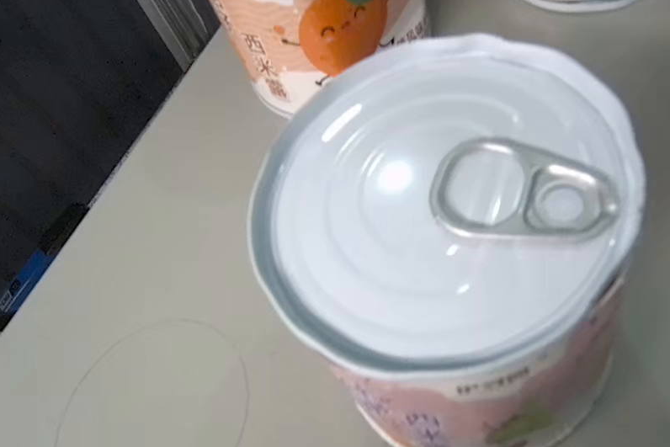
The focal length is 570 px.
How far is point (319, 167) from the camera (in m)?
0.12
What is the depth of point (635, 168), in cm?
10.1
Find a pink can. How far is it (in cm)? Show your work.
Pixel: (450, 249)
Edges: (253, 195), (619, 289)
Span in pixels = √((619 − 253)² + (289 − 195)²) = 378 px
True span ≈ 7.3 cm
Depth = focal length × true span / span in pixels = 570 × 7.3 / 378 = 11.0 cm
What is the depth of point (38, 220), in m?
0.73
